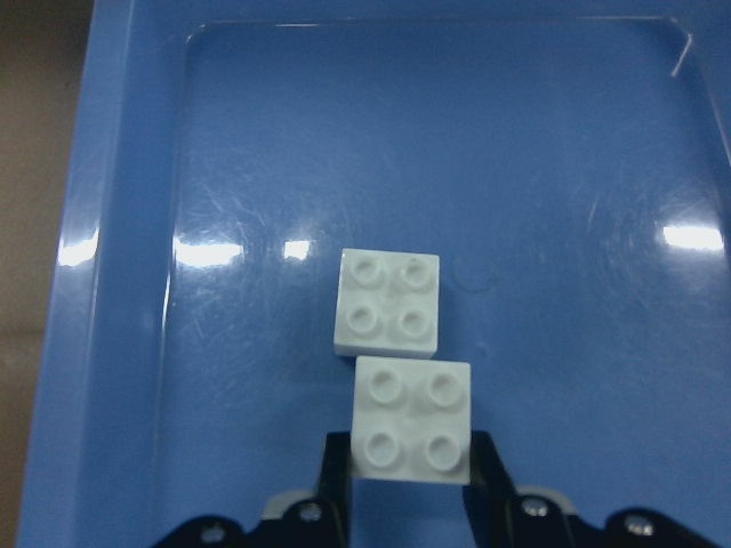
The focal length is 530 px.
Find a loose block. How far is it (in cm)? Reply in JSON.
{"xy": [387, 304], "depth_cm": 16.6}
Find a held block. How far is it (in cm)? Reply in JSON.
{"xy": [411, 421], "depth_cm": 14.3}
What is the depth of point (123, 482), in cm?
15.6
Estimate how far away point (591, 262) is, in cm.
19.3
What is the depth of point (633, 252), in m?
0.20
